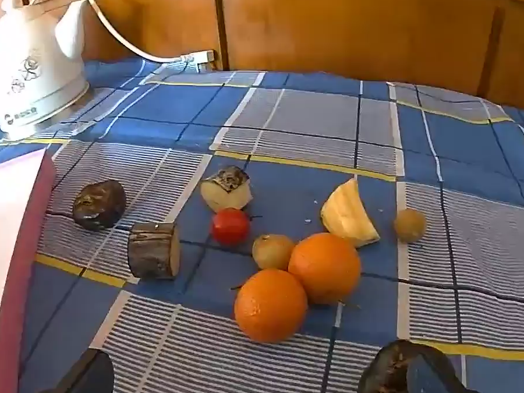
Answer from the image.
**Question:** Check whether the camera can see a yellow wedge. Write 1 for yes and 0 for no.
**Answer:** 1

**Question:** Give a pixel on a shallow pink-rimmed tray, and its distance along the optical axis in m.
**Answer:** x=35, y=188, 0.253 m

**Question:** Find a dark round fruit. Give the pixel, then the depth in m.
**Answer:** x=100, y=204, 0.247 m

**Question:** is there a small red fruit here
Write 1 for yes and 0 for no.
**Answer:** 1

